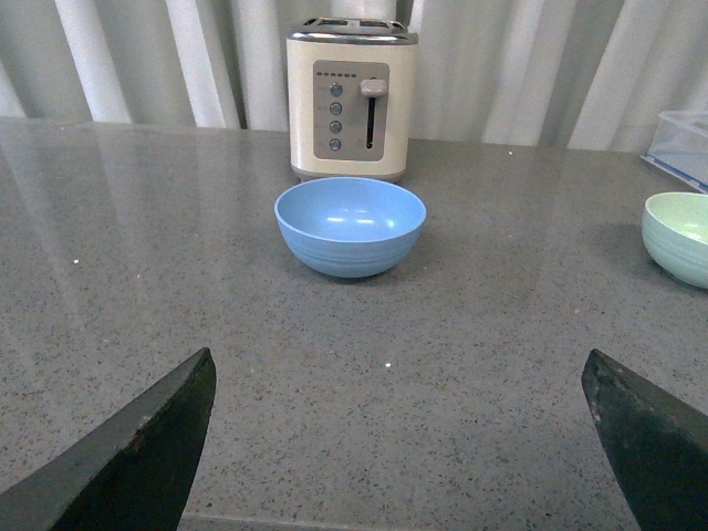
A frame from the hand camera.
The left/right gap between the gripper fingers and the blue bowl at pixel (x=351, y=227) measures 1.1 centimetres left.
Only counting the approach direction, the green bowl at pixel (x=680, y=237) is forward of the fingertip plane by 26.7 centimetres.
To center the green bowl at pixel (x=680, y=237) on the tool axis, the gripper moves 27.6 centimetres right and 9.4 centimetres down.
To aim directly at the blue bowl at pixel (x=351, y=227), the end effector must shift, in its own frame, down.
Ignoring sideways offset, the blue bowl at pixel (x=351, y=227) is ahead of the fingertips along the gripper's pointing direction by 34.1 centimetres.
